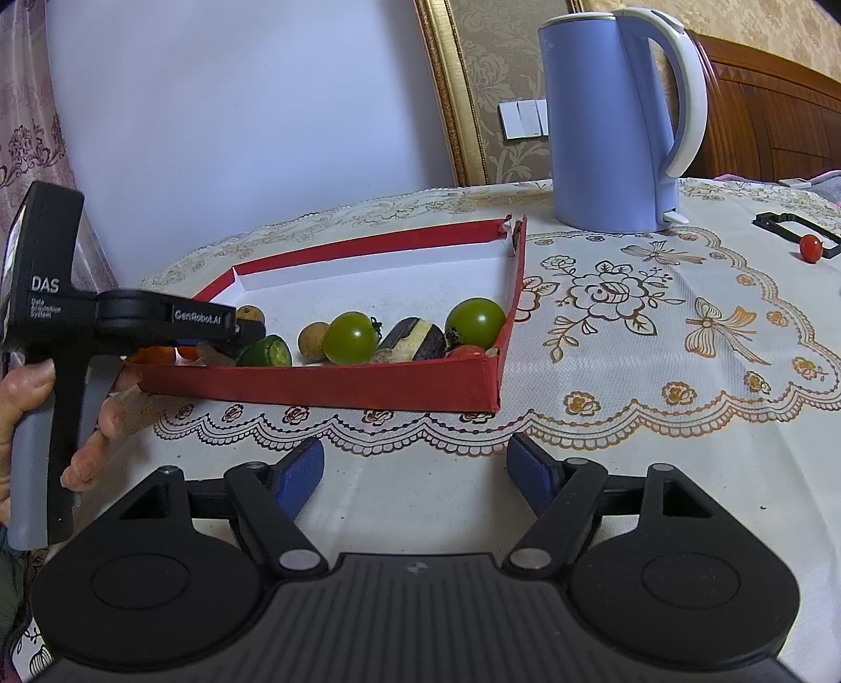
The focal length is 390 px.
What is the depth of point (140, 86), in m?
0.750
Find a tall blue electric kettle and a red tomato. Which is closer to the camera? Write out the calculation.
Tall blue electric kettle: pixel (620, 162), depth ≈ 30.1 cm
Red tomato: pixel (462, 352), depth ≈ 18.5 cm
Compare the depths: 18.5 < 30.1
Closer to the camera: red tomato
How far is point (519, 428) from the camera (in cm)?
17.4
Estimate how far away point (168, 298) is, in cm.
16.0
